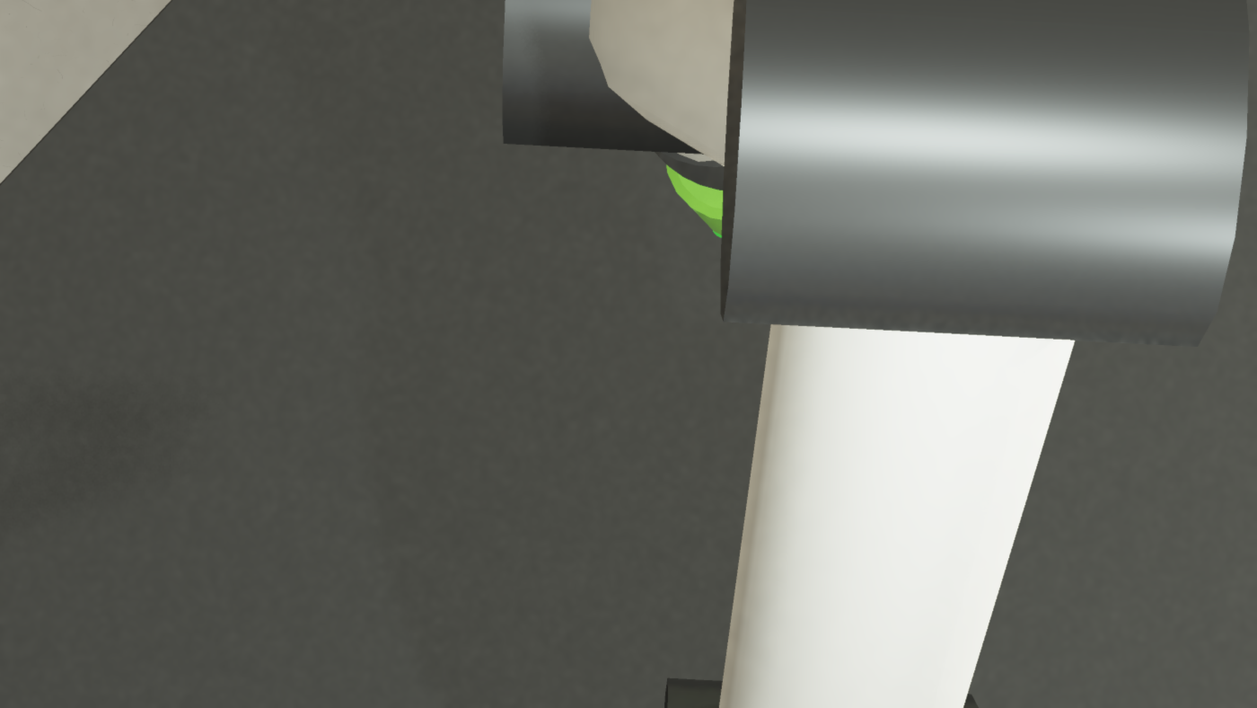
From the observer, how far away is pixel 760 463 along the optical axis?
782mm

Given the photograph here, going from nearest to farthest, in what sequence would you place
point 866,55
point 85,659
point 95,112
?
point 866,55, point 85,659, point 95,112

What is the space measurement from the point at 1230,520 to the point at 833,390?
62.8 centimetres

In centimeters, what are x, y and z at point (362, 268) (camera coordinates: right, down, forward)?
(-11.6, -3.7, 135.3)

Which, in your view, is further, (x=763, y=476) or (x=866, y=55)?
(x=763, y=476)

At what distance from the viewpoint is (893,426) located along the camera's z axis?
27.76 inches

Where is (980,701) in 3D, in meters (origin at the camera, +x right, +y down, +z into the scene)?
(0.142, 0.139, 1.246)

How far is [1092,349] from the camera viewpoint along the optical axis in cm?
134.2

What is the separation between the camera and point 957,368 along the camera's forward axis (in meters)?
0.680

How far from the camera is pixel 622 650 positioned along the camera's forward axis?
4.112ft

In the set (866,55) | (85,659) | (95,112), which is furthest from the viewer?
(95,112)

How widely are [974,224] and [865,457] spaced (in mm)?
116

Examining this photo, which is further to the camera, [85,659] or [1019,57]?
[85,659]

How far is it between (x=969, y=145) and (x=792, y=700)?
275 millimetres

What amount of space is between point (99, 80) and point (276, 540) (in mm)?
257

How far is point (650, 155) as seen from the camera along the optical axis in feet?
4.567

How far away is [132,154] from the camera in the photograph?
1383mm

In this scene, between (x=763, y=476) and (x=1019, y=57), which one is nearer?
(x=1019, y=57)

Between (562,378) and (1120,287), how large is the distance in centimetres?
70.8

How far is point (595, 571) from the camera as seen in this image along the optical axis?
4.177 ft

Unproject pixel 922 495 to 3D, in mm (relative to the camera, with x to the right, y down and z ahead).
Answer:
(69, 33, 732)

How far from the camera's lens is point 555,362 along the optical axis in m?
1.329

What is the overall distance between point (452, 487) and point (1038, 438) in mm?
583
